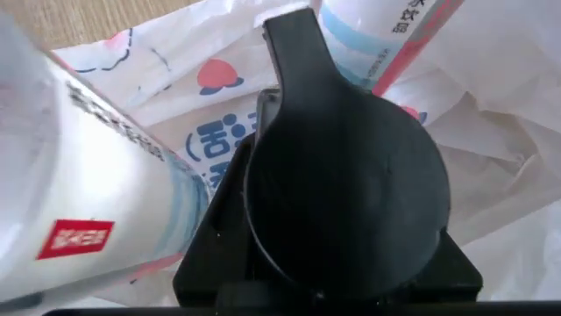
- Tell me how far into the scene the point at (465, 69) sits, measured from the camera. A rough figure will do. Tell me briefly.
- About 19 cm from the camera.
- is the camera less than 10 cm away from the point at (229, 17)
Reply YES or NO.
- NO.
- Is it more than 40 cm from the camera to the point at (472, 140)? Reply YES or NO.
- NO.
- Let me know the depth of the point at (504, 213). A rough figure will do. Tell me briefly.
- About 17 cm from the camera.
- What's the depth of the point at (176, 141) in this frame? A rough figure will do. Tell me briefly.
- 18 cm, roughly.
